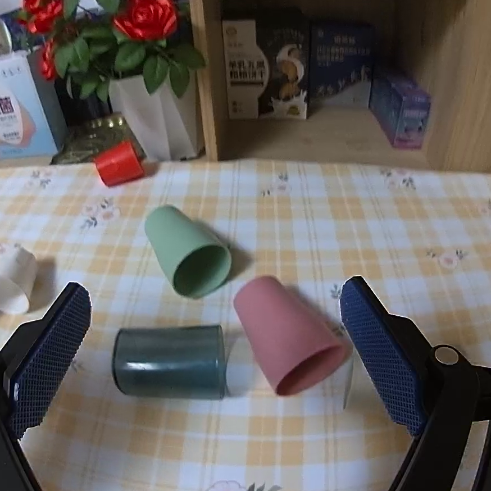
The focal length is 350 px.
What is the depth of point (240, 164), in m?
0.556
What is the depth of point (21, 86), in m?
0.598
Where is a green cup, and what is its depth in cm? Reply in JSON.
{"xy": [176, 245], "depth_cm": 34.8}
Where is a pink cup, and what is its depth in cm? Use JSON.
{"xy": [297, 351], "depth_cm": 24.0}
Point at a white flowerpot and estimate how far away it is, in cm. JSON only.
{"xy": [163, 123], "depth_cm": 54.6}
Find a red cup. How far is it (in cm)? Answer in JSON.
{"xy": [119, 166], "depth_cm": 52.0}
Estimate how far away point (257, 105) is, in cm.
70.7
